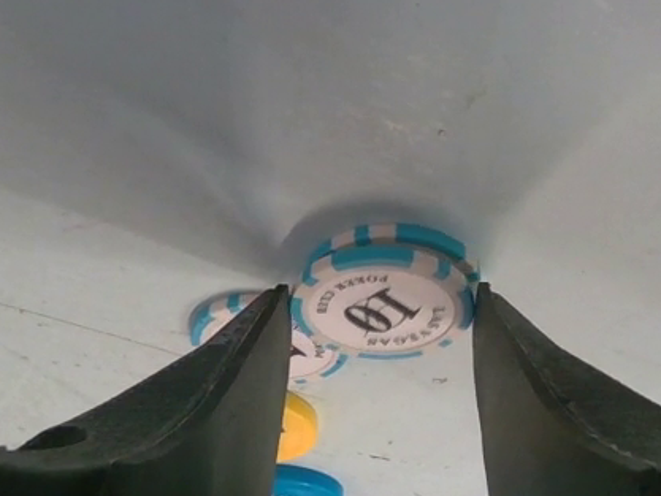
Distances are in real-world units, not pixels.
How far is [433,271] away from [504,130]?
33mm

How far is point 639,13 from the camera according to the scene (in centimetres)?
9.8

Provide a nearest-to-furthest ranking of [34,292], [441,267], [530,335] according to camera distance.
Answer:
[530,335]
[441,267]
[34,292]

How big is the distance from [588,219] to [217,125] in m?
0.075

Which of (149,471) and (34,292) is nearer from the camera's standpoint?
(149,471)

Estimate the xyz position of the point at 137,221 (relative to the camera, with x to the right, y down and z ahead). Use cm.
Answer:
(-4.0, -0.6, 14.5)

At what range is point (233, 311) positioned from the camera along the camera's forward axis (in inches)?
6.43

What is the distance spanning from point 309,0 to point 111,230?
7.2 cm

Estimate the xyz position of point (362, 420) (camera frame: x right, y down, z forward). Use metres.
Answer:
(0.010, 0.054, 0.215)

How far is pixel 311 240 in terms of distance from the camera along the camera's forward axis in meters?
0.146

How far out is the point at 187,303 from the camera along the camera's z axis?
16.9cm

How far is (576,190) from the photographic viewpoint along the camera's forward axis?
129 mm

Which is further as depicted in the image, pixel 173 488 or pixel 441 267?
pixel 441 267

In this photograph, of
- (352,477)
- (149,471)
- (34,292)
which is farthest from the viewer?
(352,477)

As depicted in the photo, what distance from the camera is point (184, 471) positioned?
0.240 feet

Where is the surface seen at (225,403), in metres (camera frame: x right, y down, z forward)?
(-0.013, 0.020, 0.091)

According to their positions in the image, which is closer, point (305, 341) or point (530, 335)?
point (530, 335)

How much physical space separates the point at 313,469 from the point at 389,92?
0.172m

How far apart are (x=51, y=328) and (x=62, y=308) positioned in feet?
0.037

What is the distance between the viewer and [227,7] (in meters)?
0.104

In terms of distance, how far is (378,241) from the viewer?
0.139 metres

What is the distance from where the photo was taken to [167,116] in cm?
12.2

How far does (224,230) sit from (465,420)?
0.355 feet
